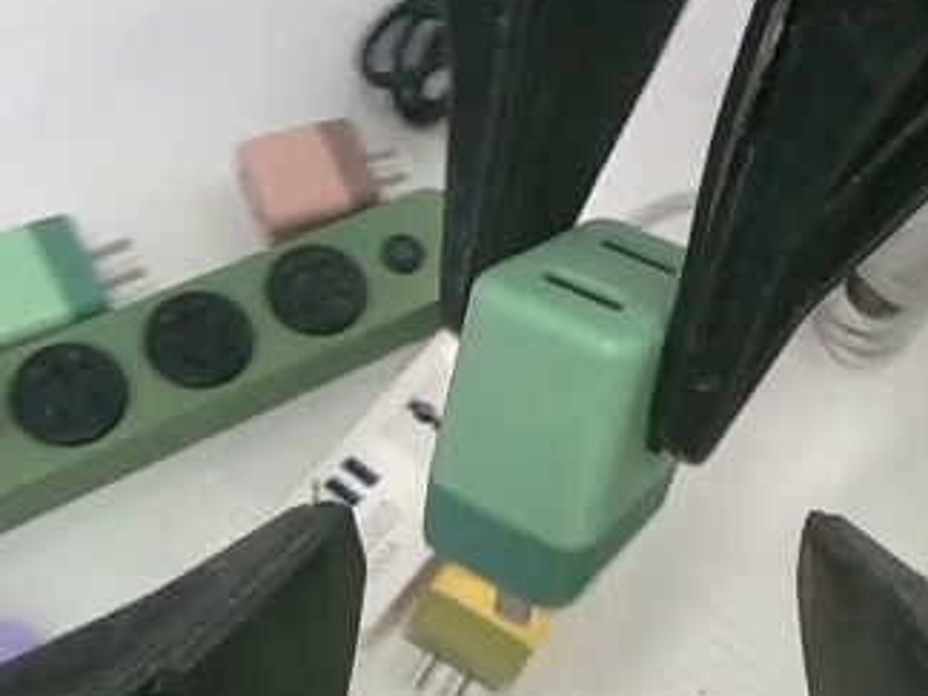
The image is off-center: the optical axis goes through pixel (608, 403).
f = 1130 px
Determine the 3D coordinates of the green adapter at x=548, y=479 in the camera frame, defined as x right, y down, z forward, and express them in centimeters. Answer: (-0.8, 1.0, 15.0)
